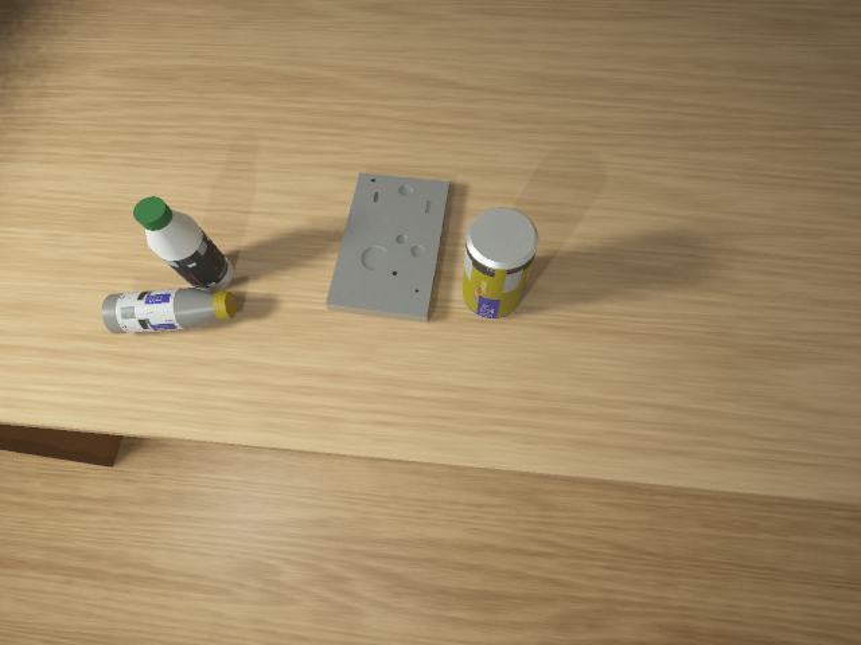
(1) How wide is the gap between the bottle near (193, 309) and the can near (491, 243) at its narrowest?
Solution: Around 26cm.
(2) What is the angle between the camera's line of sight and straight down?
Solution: Around 23 deg.
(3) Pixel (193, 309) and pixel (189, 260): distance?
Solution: Around 5cm.
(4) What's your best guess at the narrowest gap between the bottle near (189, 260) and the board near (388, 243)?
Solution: Around 12cm.
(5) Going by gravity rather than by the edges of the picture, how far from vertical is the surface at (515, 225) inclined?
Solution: Around 90 deg.
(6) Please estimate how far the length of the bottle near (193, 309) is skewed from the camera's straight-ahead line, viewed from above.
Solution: Around 89 deg.
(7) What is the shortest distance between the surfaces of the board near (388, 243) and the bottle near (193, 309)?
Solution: Around 10cm.
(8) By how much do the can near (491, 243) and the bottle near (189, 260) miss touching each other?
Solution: Around 27cm.
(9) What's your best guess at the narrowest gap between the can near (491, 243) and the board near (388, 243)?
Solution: Around 3cm.
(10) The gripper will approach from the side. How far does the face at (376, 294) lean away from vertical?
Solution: Around 90 deg.
